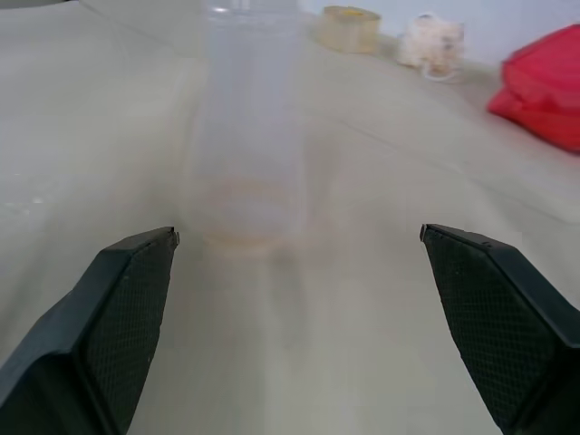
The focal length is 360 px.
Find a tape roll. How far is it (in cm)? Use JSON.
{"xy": [349, 26], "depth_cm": 56.9}
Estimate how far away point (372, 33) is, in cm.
59.1
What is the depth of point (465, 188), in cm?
31.7
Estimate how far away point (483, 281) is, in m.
0.07
